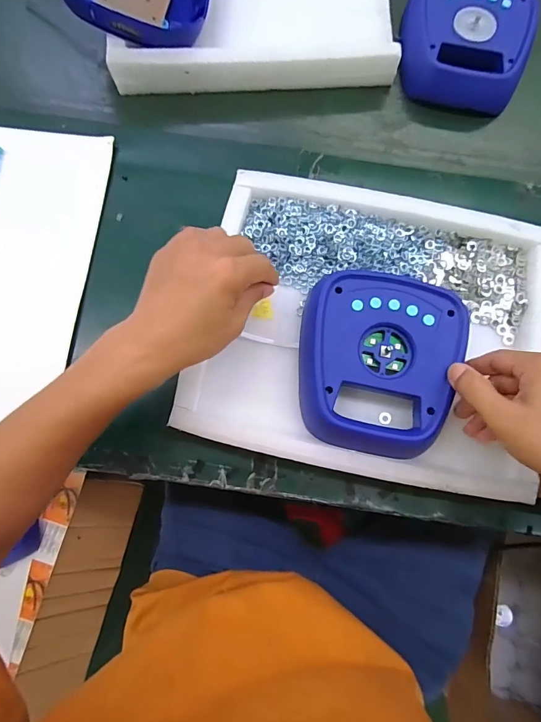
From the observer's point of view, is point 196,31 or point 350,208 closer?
point 350,208

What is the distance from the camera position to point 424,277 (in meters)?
0.431

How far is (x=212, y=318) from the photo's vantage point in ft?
1.041

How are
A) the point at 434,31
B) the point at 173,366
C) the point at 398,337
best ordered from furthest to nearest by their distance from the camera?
the point at 434,31
the point at 398,337
the point at 173,366

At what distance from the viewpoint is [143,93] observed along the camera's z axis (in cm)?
50.4

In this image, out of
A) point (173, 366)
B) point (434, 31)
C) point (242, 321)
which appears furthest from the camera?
point (434, 31)

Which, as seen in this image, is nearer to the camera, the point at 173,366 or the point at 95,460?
the point at 173,366

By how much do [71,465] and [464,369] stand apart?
35.9 centimetres

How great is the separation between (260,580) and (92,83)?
25.72 inches

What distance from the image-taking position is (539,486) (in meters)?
0.366

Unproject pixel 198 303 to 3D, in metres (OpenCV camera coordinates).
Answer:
(-0.057, -0.044, 0.310)

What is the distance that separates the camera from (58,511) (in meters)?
0.775

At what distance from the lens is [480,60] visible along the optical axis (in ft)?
1.602

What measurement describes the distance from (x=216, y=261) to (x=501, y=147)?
1.417 ft

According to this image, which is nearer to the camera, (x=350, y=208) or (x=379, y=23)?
(x=350, y=208)

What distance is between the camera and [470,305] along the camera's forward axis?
427mm

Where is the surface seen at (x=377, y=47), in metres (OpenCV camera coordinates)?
(0.140, -0.410, 0.524)

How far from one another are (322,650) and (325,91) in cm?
65.1

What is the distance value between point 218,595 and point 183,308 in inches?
12.01

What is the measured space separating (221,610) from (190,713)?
11.1 centimetres

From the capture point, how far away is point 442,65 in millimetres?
480

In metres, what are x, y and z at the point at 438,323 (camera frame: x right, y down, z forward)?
(0.163, -0.036, 0.384)

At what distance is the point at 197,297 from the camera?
1.018 feet
